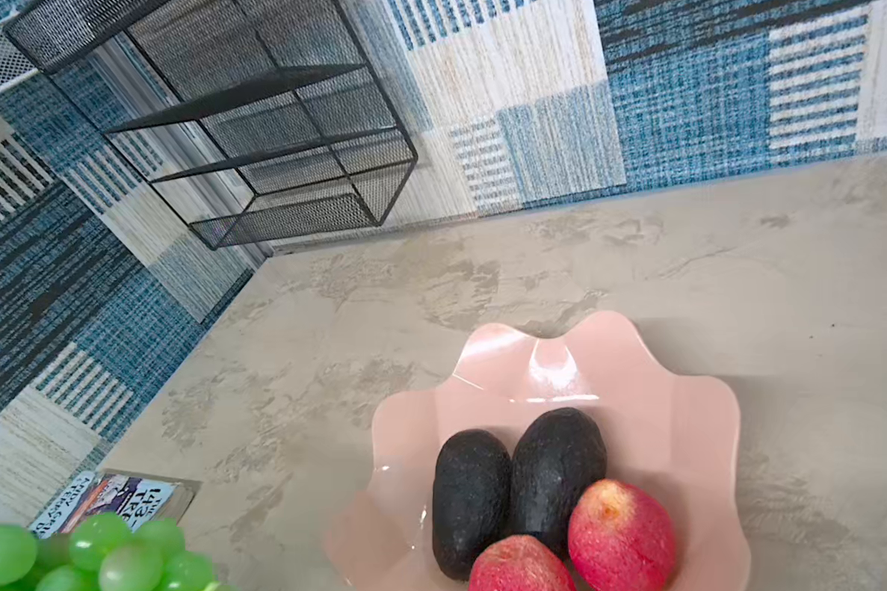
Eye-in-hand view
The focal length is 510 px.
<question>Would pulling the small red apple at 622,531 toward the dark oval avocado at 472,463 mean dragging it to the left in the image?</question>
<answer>Yes.</answer>
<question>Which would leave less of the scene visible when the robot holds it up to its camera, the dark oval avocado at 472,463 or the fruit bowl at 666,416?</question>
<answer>The fruit bowl.</answer>
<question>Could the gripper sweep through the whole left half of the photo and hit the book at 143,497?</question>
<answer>Yes.</answer>
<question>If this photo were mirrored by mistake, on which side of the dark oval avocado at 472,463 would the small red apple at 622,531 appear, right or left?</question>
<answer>Left.</answer>
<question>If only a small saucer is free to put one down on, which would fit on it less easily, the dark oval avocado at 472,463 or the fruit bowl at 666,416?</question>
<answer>The fruit bowl.</answer>
